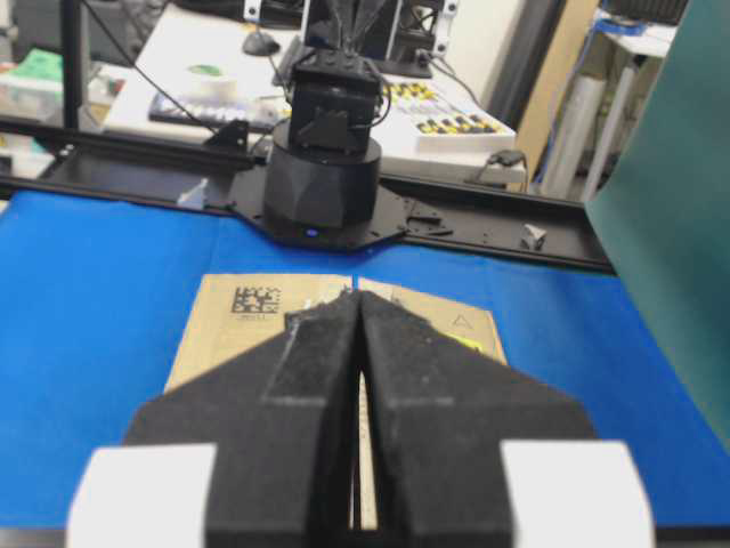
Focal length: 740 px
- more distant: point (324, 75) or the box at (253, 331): point (324, 75)
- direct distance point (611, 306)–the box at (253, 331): 48.9 centimeters
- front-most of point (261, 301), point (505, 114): point (261, 301)
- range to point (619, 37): 264.5 centimeters
